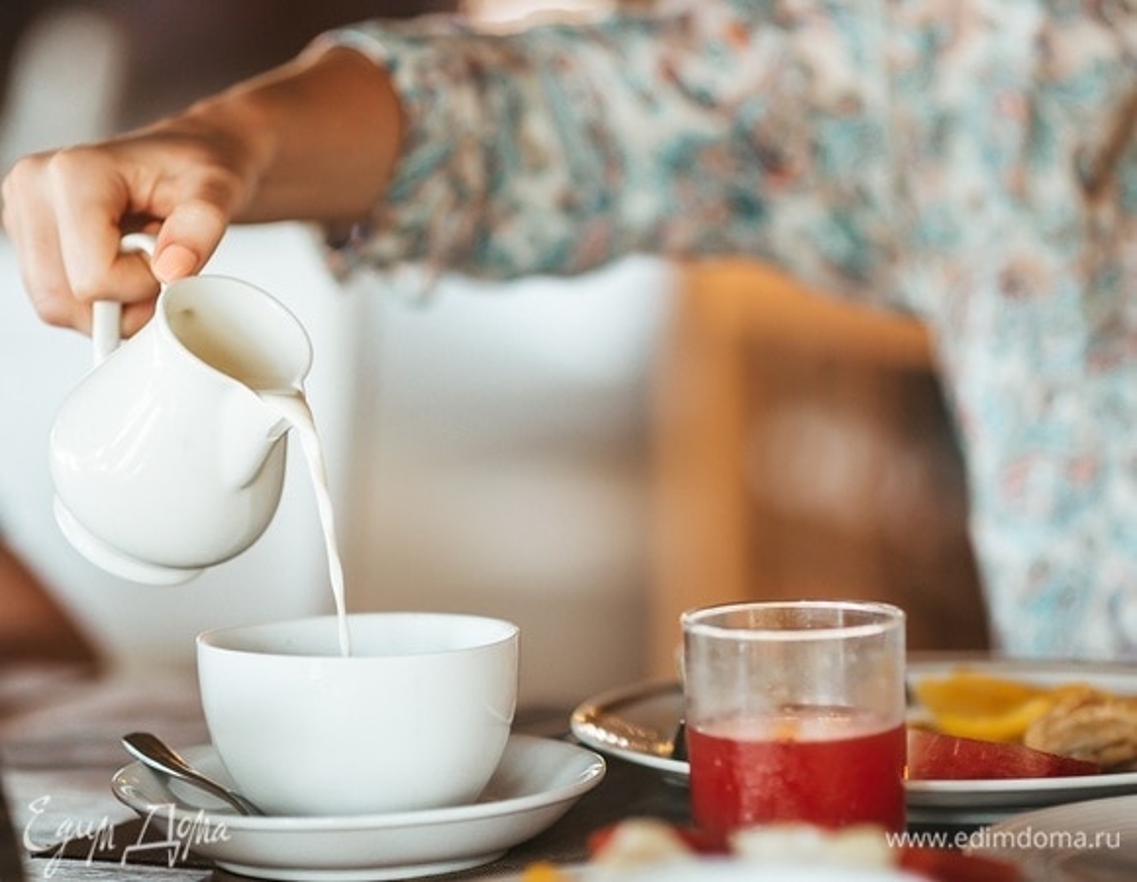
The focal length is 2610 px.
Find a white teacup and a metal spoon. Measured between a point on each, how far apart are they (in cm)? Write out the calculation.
White teacup: at (359, 710), depth ≈ 76.0 cm
Metal spoon: at (181, 769), depth ≈ 80.0 cm
Offset across the image ≈ 6.2 cm
Depth offset = 80.0 - 76.0 = 4.0 cm
Distance = sqrt(offset across the image^2 + depth offset^2) = sqrt(6.2^2 + 4.0^2) = 7.4 cm
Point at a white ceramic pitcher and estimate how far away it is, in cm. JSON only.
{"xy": [179, 434], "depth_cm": 79.1}
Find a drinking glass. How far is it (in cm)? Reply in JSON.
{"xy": [794, 714], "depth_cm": 75.6}
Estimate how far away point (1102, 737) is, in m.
0.867
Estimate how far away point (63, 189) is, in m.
0.877
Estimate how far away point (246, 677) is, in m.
0.771
